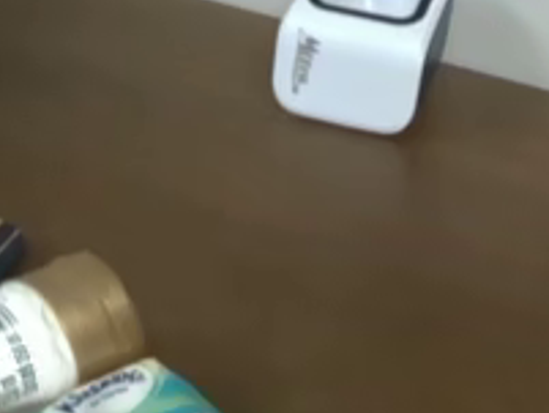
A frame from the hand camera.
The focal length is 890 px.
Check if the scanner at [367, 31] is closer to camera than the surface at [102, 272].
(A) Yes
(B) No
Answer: (B) No
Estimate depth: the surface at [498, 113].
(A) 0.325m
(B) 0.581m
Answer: (B) 0.581m
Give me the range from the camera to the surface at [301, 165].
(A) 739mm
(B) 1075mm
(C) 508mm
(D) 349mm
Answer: (C) 508mm
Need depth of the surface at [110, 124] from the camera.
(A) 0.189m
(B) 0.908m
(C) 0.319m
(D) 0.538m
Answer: (D) 0.538m
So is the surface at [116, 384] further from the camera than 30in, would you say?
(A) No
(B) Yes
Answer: (A) No
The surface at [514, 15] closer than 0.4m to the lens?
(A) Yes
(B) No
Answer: (B) No
